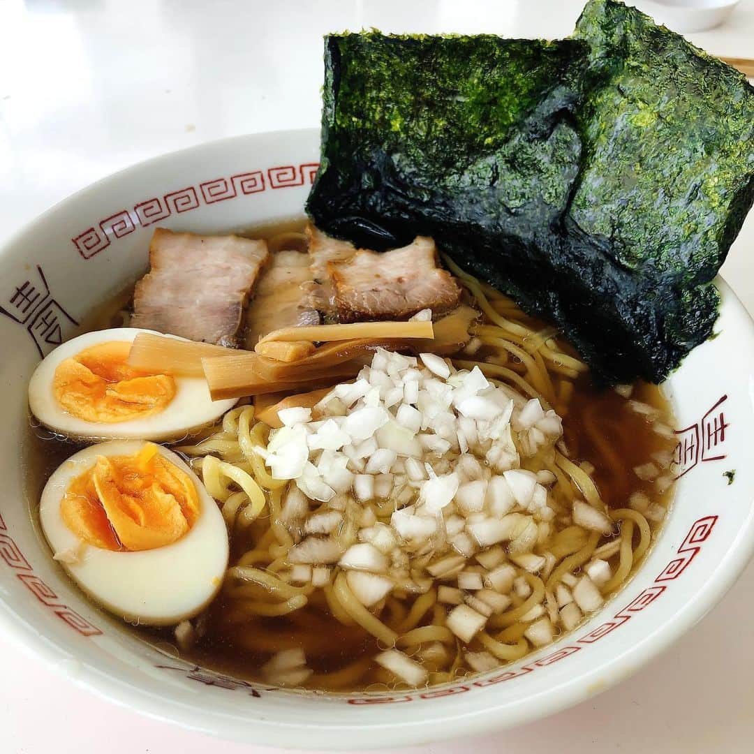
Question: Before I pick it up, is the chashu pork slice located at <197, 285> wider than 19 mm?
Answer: yes

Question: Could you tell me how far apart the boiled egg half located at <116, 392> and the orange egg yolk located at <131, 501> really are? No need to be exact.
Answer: 33 mm

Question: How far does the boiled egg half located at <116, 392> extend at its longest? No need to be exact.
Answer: 53 mm

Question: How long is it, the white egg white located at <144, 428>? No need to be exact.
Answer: 52 mm

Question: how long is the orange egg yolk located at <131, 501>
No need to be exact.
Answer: 34 mm

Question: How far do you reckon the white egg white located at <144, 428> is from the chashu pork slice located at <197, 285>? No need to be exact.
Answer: 56 mm

